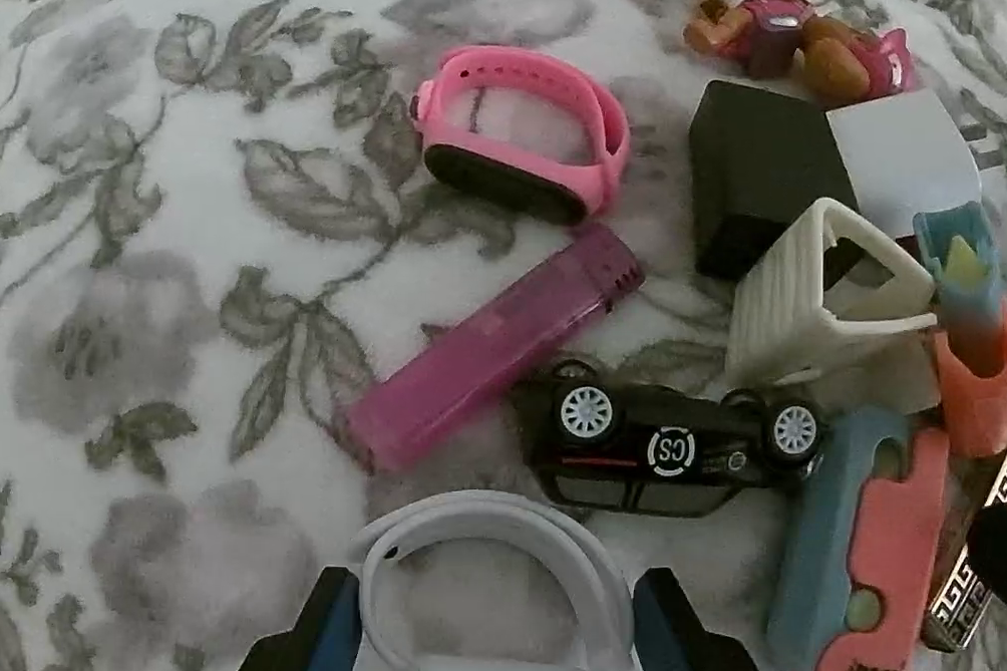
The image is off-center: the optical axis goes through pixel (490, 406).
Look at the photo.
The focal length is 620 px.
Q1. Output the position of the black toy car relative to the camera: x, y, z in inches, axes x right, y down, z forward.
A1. (1.1, 0.2, 4.6)

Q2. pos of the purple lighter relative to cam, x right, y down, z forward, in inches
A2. (0.3, -0.9, 5.6)

